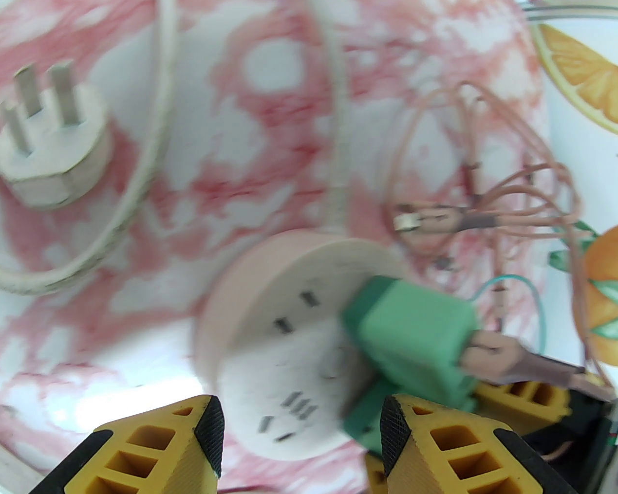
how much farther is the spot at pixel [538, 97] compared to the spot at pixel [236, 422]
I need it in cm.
23.5 centimeters
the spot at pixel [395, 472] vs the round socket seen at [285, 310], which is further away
The round socket seen at [285, 310]
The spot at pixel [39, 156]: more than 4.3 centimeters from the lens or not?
Yes
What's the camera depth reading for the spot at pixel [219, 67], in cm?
10.7 centimeters
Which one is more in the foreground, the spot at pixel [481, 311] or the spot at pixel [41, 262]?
The spot at pixel [41, 262]
